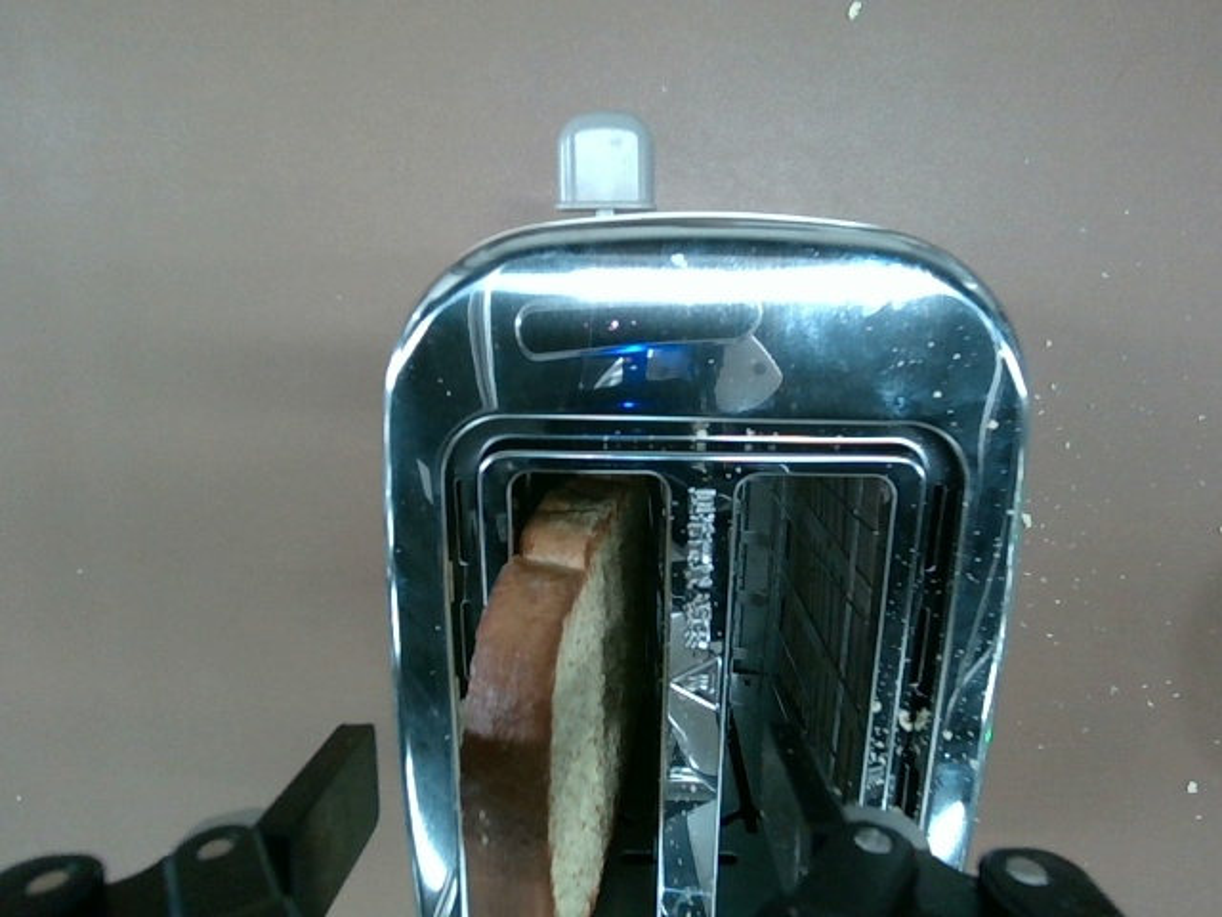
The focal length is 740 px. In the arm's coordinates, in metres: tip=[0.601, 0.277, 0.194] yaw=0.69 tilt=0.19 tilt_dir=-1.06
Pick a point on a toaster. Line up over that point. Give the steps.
Toaster: at (808, 386)
Going straight down, the gripper lands at: (571, 746)
Gap right in the picture ≈ 0.052 m
Gap up in the picture ≈ 0.076 m
Picture right, in the arm's axes = (cos(yaw), sin(yaw)) = (cos(0.69), sin(0.69)) = (0.771, 0.637)
Picture up, in the arm's axes = (-sin(yaw), cos(yaw)) = (-0.637, 0.771)
Move = gap right * picture right + gap up * picture up = 0.052 * (0.771, 0.637) + 0.076 * (-0.637, 0.771) = (-0.008, 0.092) m
Goal = tip + move = (0.601, 0.277) + (-0.008, 0.092) = (0.593, 0.369) m
Distance to move = sqrt((-0.008)^2 + 0.092^2) = 0.092 m
Lined up already (within 0.02 m)? 0.092 >= 0.02, so no
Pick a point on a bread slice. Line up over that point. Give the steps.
Bread slice: at (558, 663)
Going straight down, the gripper lands at: (571, 746)
Gap right in the picture ≈ -0.001 m
Gap up in the picture ≈ 0.025 m
Picture right, in the arm's axes = (cos(yaw), sin(yaw)) = (cos(0.69), sin(0.69)) = (0.771, 0.637)
Picture up, in the arm's axes = (-sin(yaw), cos(yaw)) = (-0.637, 0.771)
Move = gap right * picture right + gap up * picture up = -0.001 * (0.771, 0.637) + 0.025 * (-0.637, 0.771) = (-0.017, 0.019) m
Goal = tip + move = (0.601, 0.277) + (-0.017, 0.019) = (0.584, 0.296) m
Distance to move = sqrt((-0.017)^2 + 0.019^2) = 0.025 m
Lined up already (within 0.02 m)? 0.025 >= 0.02, so no
